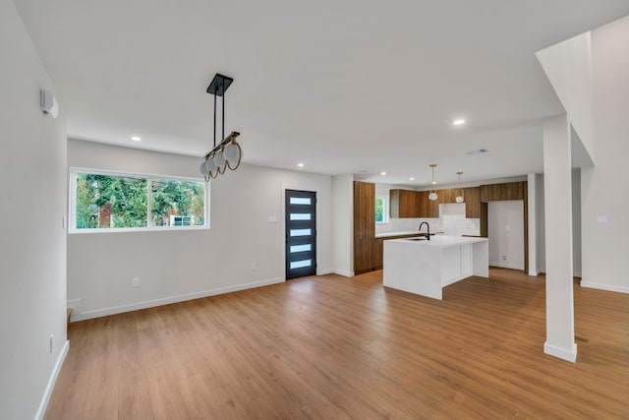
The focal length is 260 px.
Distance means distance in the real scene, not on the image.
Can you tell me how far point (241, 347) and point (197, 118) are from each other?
2.45 m

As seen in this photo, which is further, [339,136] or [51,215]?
[339,136]

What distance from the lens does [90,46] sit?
5.05 feet

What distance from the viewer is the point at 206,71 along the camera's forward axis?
5.86ft

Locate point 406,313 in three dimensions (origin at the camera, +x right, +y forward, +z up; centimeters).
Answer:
(132, 372, -148)

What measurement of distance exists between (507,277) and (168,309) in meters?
6.79

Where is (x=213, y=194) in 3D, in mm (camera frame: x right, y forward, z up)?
(-1778, 4574, 278)

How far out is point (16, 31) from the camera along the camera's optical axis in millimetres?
1296

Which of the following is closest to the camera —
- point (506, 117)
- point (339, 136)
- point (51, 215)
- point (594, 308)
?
point (51, 215)

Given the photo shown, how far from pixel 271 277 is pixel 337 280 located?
4.66 feet

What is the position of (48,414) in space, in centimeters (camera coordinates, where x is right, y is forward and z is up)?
(-189, 184, -145)

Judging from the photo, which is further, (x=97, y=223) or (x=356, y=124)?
(x=97, y=223)

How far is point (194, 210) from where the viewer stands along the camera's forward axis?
4.50 meters

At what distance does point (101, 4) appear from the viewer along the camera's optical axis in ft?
3.98

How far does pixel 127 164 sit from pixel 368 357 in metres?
4.10

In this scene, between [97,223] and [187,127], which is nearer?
[187,127]

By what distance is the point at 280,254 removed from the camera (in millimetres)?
5500

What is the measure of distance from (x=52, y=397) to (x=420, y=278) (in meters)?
4.70

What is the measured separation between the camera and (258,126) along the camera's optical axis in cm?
289

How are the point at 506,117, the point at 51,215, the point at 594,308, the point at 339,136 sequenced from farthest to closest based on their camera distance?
the point at 594,308, the point at 339,136, the point at 506,117, the point at 51,215

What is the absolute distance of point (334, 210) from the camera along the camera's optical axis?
21.1 feet

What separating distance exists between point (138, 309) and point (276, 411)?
10.1 feet

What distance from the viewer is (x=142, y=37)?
4.77 ft
